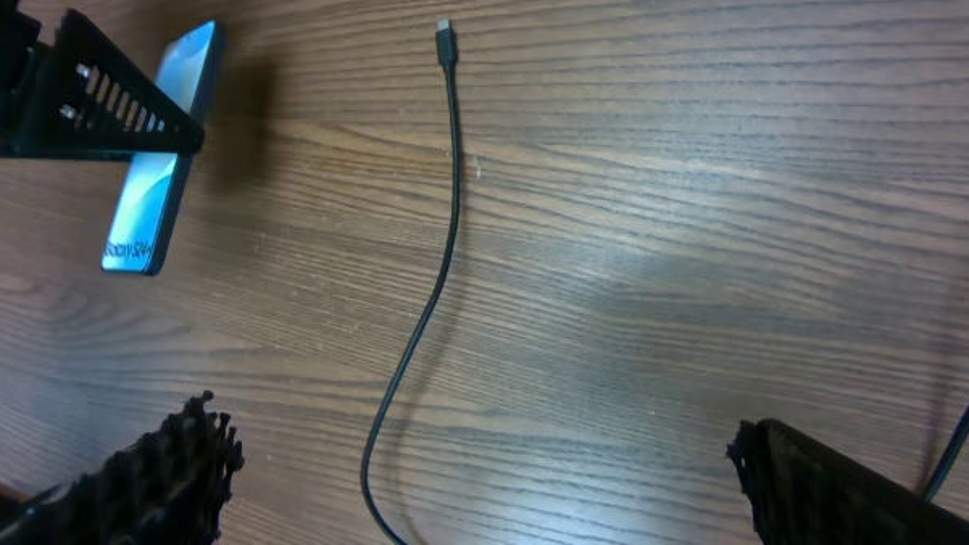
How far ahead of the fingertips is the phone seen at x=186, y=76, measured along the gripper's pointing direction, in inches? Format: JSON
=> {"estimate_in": 9.8}
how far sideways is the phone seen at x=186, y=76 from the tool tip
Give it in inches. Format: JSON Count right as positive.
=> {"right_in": -7.3}
